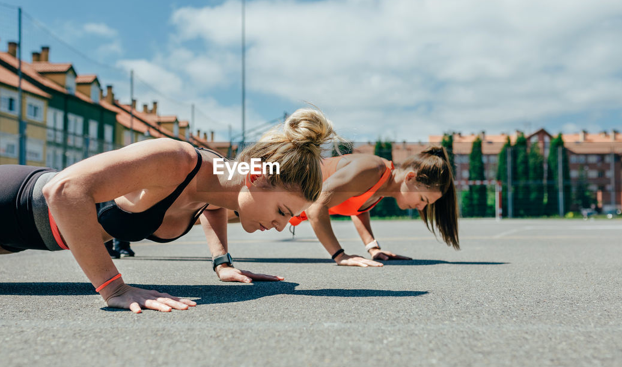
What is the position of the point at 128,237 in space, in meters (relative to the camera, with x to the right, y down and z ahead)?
(-0.88, 0.26, 2.60)

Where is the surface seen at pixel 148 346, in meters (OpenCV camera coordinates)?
(-0.45, 0.45, 1.49)

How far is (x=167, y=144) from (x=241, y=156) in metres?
0.47

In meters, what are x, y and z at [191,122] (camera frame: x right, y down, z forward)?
(-4.64, -2.37, 20.65)

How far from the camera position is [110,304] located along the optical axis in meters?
2.12

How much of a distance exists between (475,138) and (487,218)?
34.8 feet

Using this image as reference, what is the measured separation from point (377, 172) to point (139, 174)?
2412 mm

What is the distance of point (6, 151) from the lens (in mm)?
10284

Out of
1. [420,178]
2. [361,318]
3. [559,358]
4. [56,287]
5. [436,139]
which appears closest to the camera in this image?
[559,358]

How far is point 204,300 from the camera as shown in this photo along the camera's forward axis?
2.33m

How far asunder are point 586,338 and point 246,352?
0.99m

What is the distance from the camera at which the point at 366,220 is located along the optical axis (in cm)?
468

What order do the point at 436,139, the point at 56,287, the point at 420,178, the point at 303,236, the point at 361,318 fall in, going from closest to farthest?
the point at 361,318, the point at 56,287, the point at 420,178, the point at 303,236, the point at 436,139

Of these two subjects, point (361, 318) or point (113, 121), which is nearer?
point (361, 318)

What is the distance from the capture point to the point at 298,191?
7.68 ft

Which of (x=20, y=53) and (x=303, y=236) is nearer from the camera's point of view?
(x=303, y=236)

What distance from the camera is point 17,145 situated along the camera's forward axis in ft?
34.1

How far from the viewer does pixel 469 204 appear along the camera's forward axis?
27002 millimetres

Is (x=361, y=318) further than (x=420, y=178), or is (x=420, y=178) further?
(x=420, y=178)

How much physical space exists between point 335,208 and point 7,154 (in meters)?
8.43

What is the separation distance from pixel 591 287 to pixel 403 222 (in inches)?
637

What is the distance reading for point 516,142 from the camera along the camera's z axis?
107 ft

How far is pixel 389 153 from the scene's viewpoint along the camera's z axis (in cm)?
2761
